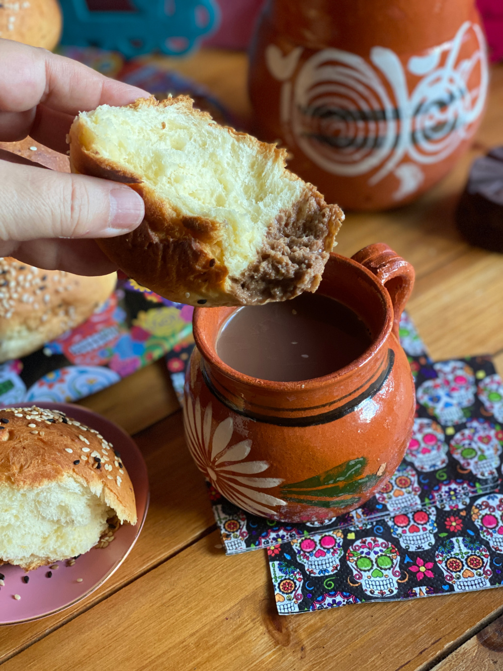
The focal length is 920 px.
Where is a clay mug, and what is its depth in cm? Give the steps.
Position in the image: (308, 415)
Opposite edges: (227, 498), (412, 268)
Size in the image = √((412 - 227)² + (498 - 268)²) = 295 px
True size ≈ 10.8 cm
Depth = focal length × true size / size in the image = 920 × 10.8 / 295 = 33.7 cm
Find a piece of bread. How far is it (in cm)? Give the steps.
Position in the image: (205, 205)
Opposite edges: (76, 118), (318, 281)
Size in the image = √((318 - 76)² + (281 - 118)²) = 292 px
True size ≈ 10.1 cm
Depth = focal length × true size / size in the image = 920 × 10.1 / 292 = 31.8 cm
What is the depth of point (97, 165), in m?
0.307
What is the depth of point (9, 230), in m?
0.306
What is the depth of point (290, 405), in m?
0.323
